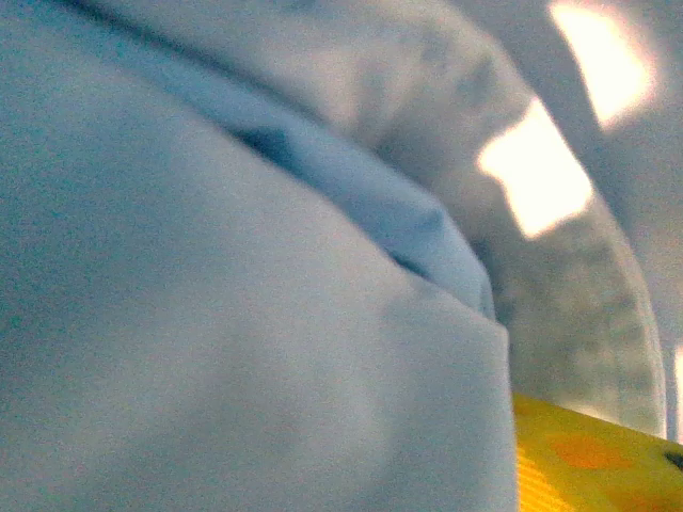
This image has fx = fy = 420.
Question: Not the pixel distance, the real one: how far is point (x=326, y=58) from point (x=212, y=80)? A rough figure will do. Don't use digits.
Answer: Twenty-seven millimetres.

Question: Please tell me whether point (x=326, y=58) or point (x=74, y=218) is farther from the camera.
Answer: Point (x=326, y=58).

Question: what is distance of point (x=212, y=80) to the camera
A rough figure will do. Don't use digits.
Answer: Eighty-six millimetres.

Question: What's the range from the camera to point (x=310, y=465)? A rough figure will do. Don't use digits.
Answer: Sixty-one millimetres.

